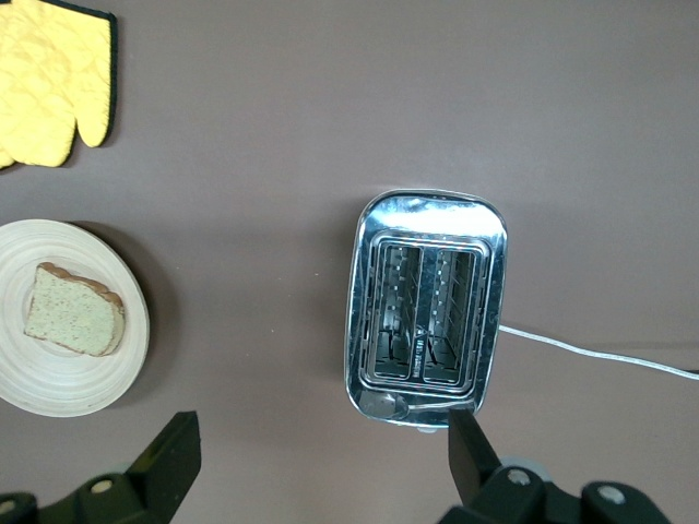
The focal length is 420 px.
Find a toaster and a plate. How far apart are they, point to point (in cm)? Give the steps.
Toaster: pixel (429, 307), depth ~ 42.6 cm
Plate: pixel (64, 383), depth ~ 65.0 cm
Difference in the image plane ~ 54.3 cm
Depth difference = 65.0 - 42.6 = 22.4 cm
Straight-line distance = sqrt(difference in the image plane**2 + depth difference**2) = sqrt(54.3**2 + 22.4**2) = 58.7 cm
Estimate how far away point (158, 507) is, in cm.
11.9
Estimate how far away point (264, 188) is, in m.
0.601
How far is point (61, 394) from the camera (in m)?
0.650
